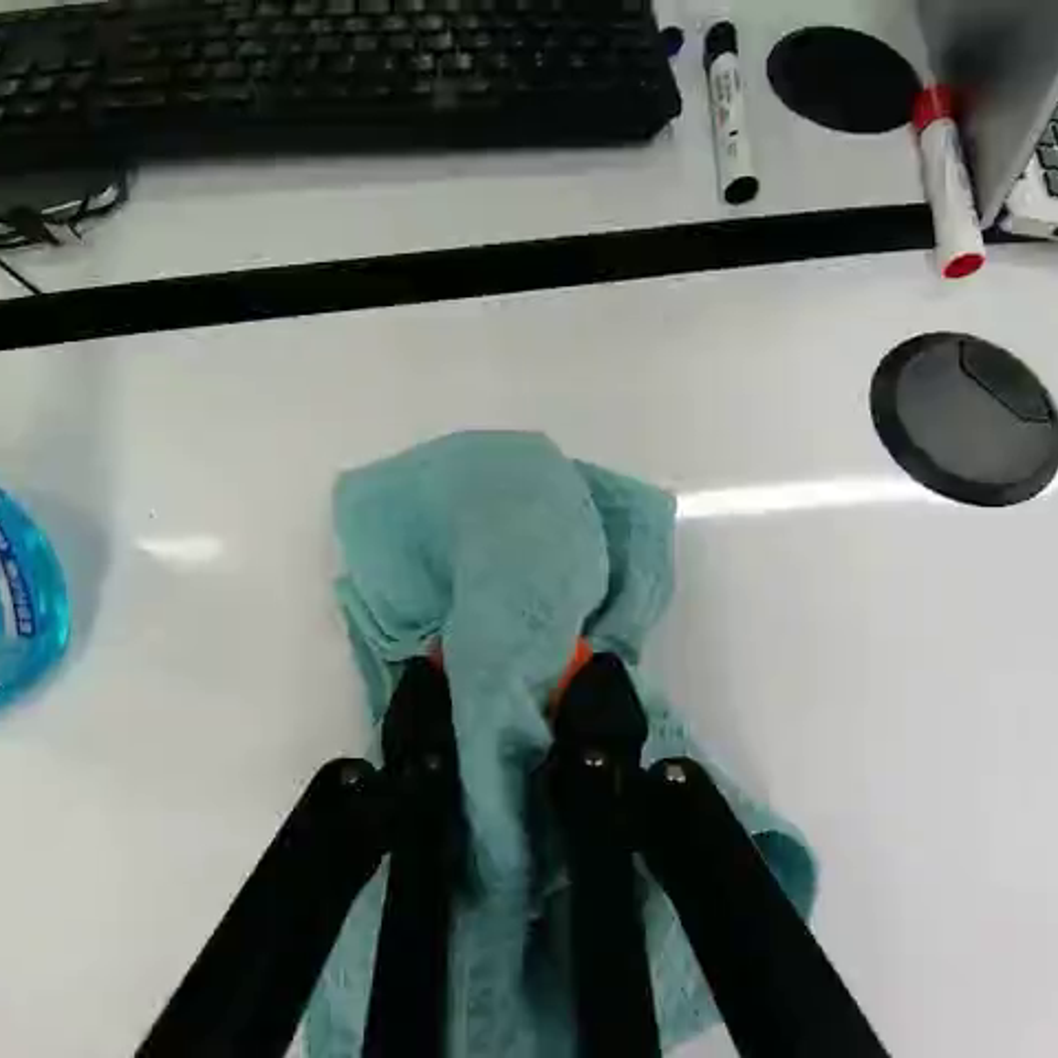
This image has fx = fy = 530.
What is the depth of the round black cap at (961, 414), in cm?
23.8
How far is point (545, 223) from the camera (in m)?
0.270
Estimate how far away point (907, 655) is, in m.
0.214
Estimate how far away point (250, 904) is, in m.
0.097
